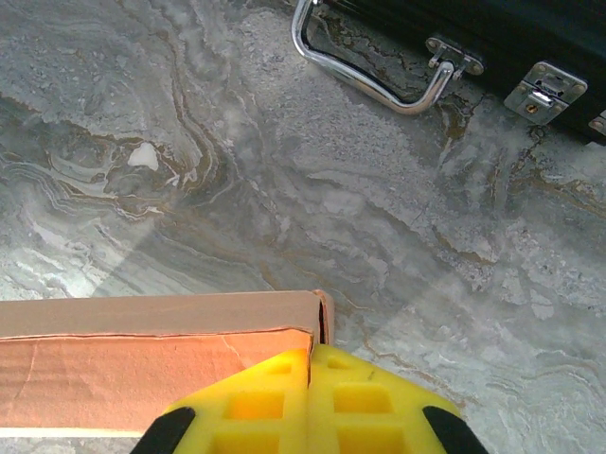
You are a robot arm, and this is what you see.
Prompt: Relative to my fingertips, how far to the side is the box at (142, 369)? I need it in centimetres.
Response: Left by 5.0 cm.

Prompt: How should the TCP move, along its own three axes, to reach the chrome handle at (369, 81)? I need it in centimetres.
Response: Right by 4.0 cm, then up by 5.6 cm, then forward by 17.4 cm.

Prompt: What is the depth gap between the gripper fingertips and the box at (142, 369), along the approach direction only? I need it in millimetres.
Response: 13 mm.

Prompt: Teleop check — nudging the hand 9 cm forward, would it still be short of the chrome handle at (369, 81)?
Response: Yes.

